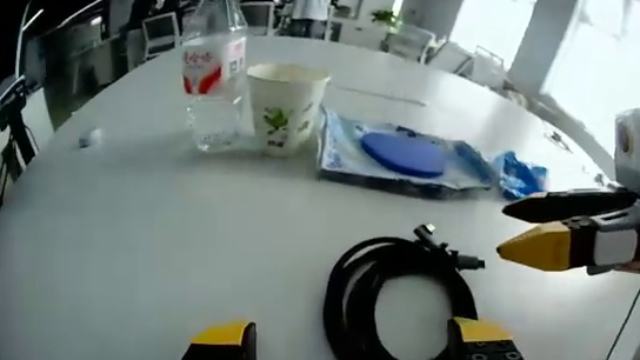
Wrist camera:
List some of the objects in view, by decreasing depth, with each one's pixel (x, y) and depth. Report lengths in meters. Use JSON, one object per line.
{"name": "green potted plant", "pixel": [386, 18], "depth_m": 2.529}
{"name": "office chair", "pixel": [412, 42], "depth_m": 2.452}
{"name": "office chair", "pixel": [260, 15], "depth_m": 1.753}
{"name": "office chair", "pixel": [488, 70], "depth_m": 1.661}
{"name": "office chair", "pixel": [451, 58], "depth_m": 1.288}
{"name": "crumpled blue wrapper", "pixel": [518, 179], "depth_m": 0.308}
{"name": "blue oval object", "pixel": [419, 157], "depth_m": 0.269}
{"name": "crumpled blue wrapper", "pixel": [340, 157], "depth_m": 0.242}
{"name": "white paper cup", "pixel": [286, 99], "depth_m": 0.185}

